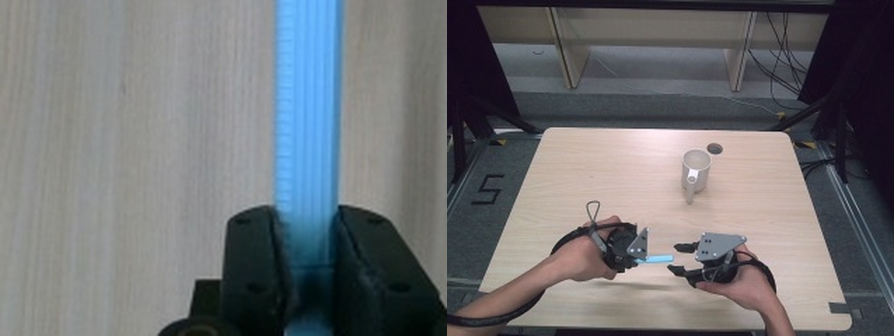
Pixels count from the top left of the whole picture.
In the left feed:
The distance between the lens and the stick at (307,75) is 8.2 centimetres.
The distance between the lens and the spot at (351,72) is 18.2 centimetres.
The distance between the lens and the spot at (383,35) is 18.0 centimetres.
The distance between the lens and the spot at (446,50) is 17.4 centimetres.
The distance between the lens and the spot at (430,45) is 17.6 centimetres.
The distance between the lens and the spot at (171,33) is 20.0 centimetres.
